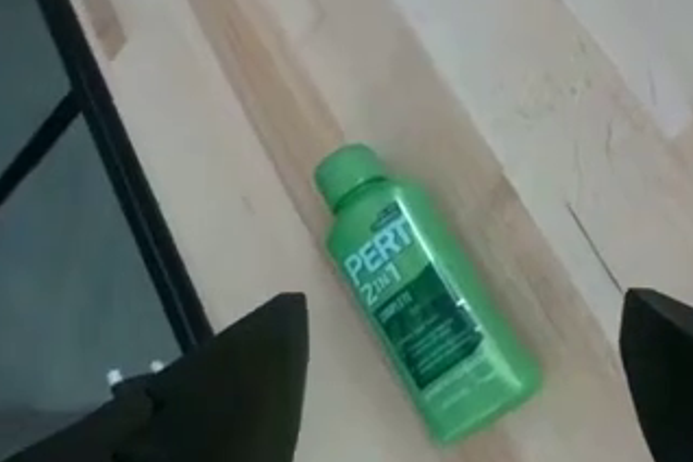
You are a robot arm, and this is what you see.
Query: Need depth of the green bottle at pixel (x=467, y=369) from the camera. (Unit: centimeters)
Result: The green bottle at pixel (x=467, y=369) is at a depth of 20.4 cm.
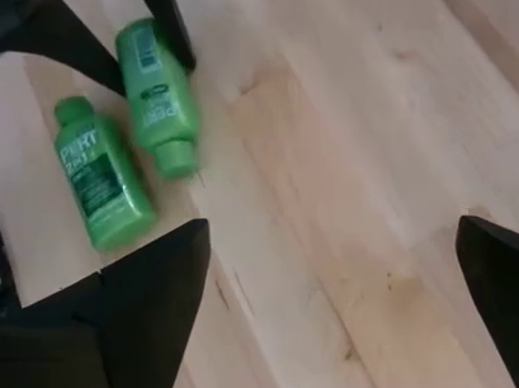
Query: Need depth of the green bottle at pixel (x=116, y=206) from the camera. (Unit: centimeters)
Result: The green bottle at pixel (x=116, y=206) is at a depth of 22.8 cm.
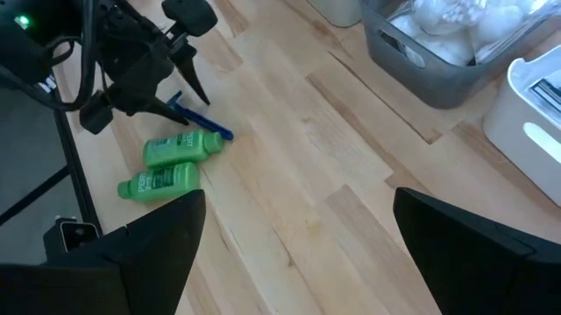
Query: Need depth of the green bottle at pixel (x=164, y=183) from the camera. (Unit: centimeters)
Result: The green bottle at pixel (x=164, y=183) is at a depth of 32.3 cm.
